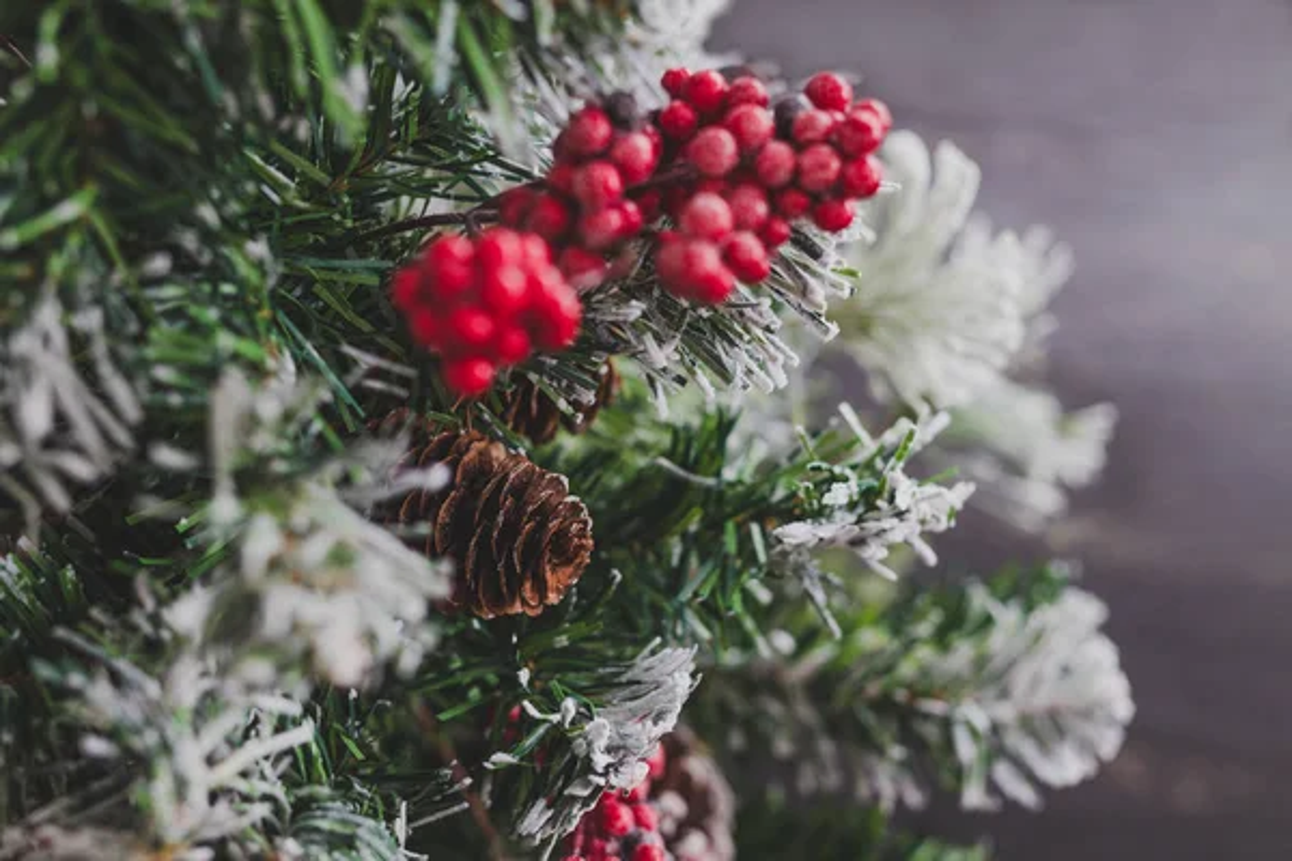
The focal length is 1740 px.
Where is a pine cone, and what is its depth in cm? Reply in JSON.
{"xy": [494, 521], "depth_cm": 36.2}
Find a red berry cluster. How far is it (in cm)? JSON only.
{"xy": [759, 173], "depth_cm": 32.3}
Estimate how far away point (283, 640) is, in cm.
29.5
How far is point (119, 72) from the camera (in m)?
0.301
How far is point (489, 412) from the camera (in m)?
0.387
